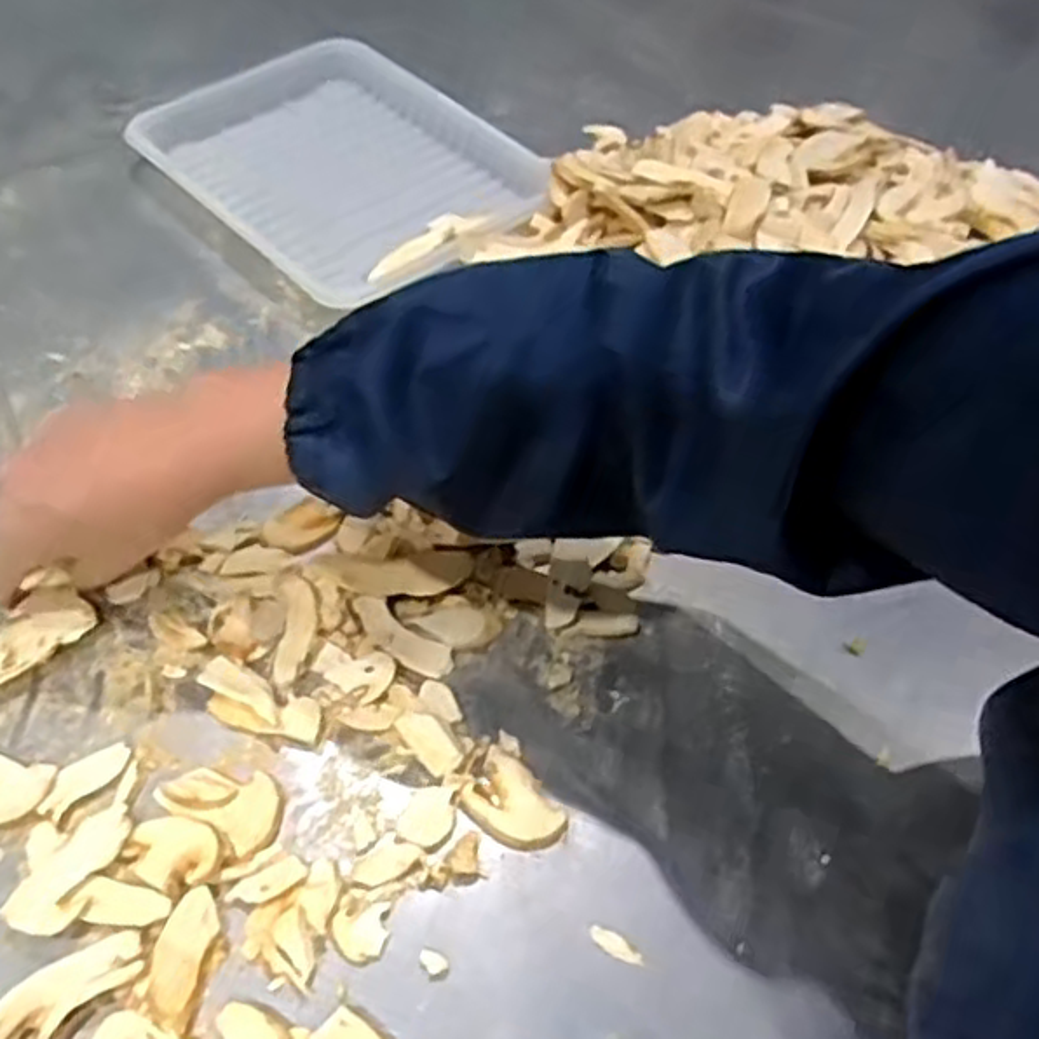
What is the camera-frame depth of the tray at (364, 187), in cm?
70.7
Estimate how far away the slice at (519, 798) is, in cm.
42.9
